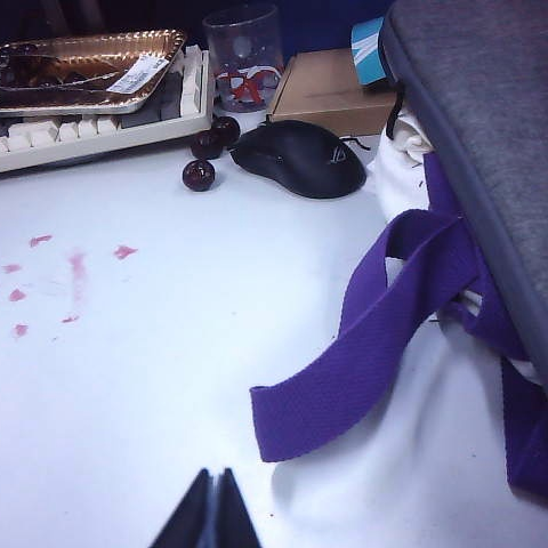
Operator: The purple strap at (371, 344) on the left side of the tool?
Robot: no
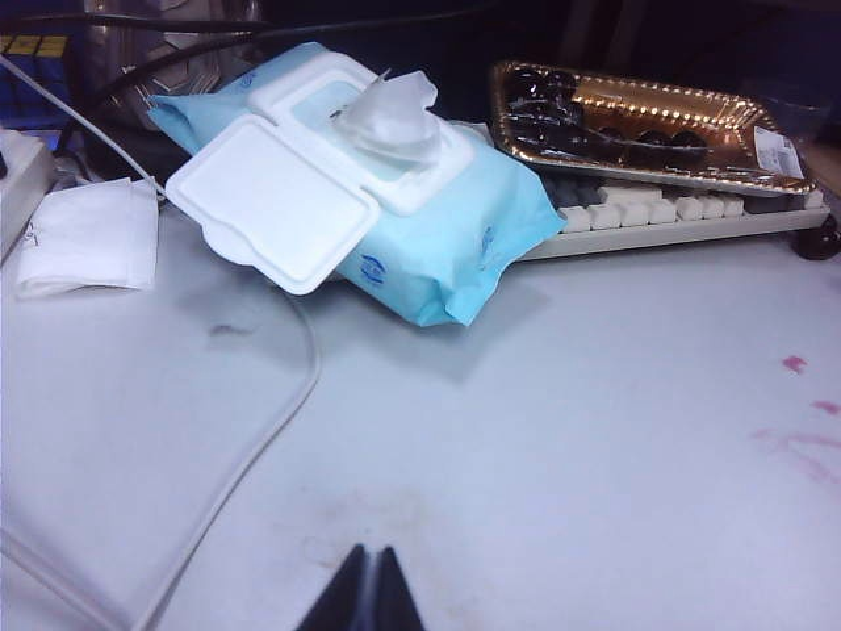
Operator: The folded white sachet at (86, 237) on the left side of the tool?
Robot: yes
